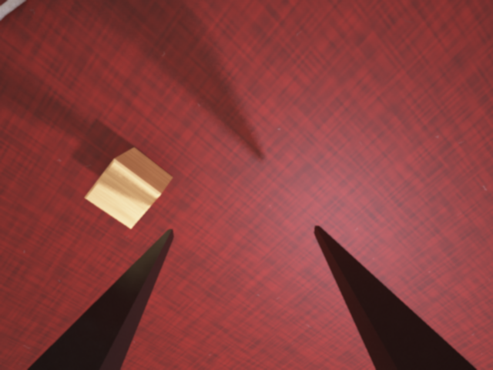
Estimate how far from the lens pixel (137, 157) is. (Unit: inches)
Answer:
The distance between the lens and pixel (137, 157) is 5.7 inches.
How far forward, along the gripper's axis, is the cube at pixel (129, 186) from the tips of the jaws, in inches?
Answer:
Measured along the approach axis, the fingertips are short of the cube at pixel (129, 186) by 0.6 inches.
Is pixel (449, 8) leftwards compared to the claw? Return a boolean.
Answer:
false
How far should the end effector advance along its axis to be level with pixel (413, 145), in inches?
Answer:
Along the gripper's pointing direction, pixel (413, 145) lies ahead of the fingertips by 1.8 inches.
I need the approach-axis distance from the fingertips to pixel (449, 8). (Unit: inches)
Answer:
Measured along the approach axis, the fingertips are short of pixel (449, 8) by 1.9 inches.
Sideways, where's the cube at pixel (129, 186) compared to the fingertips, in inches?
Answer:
I need to move sideways to line up with the cube at pixel (129, 186), and the move is 2.4 inches left.
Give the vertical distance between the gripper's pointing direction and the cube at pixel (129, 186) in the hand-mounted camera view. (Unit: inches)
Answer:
The up/down offset of the cube at pixel (129, 186) from the tool axis, in the gripper frame, is 0.7 inches up.
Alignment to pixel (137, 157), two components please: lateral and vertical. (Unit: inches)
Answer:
To center pixel (137, 157) on the tool axis, the gripper moves 2.4 inches left and 1.1 inches up.
